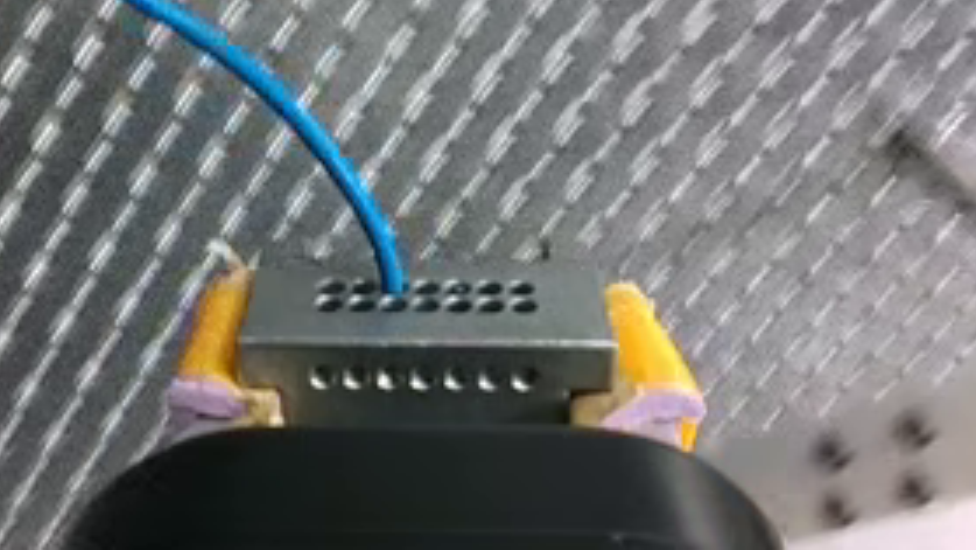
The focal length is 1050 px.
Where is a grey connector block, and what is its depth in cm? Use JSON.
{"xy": [421, 355], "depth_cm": 11.4}
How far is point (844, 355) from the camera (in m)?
0.36
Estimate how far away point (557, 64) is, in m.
0.29
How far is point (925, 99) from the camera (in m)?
0.31
